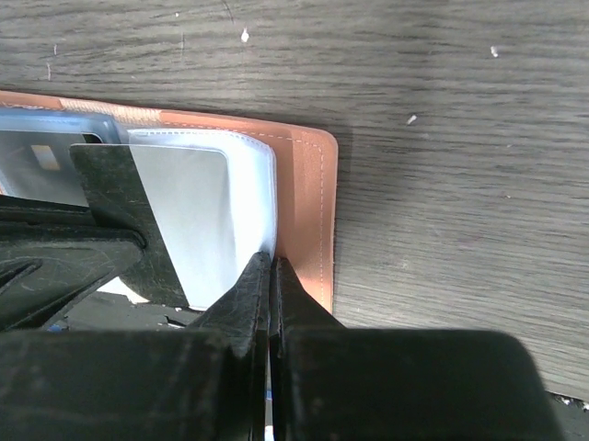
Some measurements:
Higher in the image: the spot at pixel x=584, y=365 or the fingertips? The fingertips.
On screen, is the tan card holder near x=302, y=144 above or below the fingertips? Above.
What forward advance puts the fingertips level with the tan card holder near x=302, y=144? Approx. 11 millimetres.
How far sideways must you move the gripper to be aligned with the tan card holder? Right 10 millimetres.
